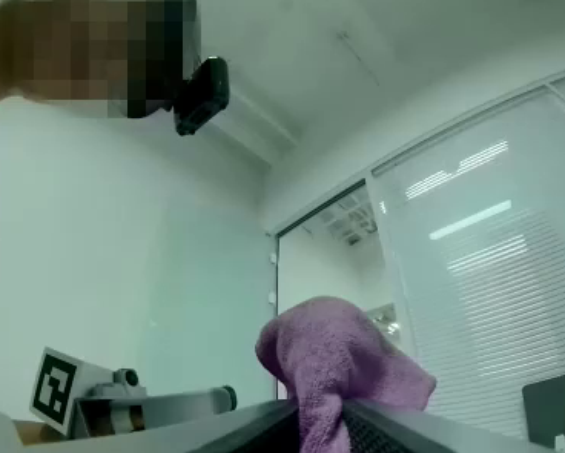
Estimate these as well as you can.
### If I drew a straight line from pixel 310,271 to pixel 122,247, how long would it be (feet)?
6.0 feet

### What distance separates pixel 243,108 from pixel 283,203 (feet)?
3.7 feet

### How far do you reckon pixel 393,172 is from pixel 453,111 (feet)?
1.8 feet

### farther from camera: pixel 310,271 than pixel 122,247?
yes

